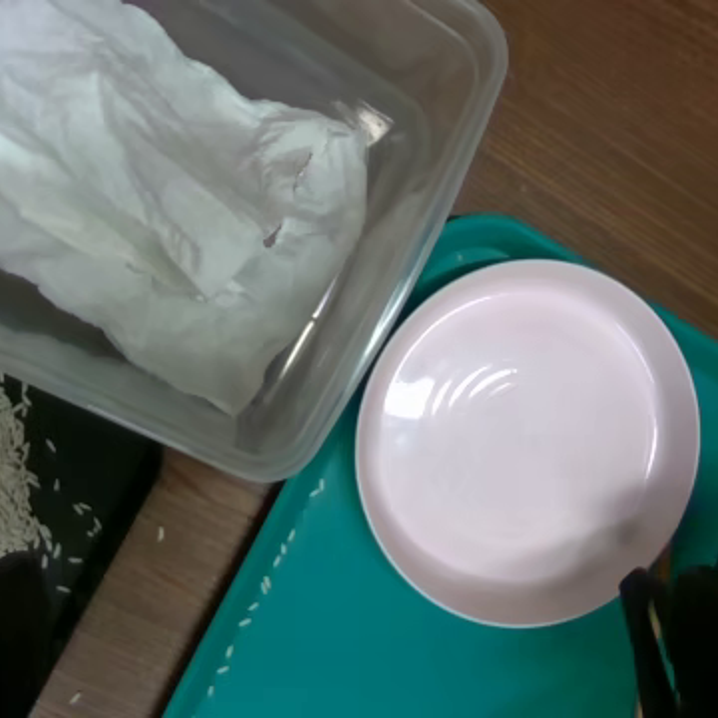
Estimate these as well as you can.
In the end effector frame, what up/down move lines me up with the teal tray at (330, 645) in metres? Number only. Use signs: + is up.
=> -0.207
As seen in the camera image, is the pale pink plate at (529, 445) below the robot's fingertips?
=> no
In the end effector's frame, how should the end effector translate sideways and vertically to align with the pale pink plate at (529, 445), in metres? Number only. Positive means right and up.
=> 0.090, -0.121
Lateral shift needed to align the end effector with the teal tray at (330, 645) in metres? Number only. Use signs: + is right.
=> -0.016
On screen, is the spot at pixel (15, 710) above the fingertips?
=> no
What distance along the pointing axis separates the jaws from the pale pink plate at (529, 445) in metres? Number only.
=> 0.221
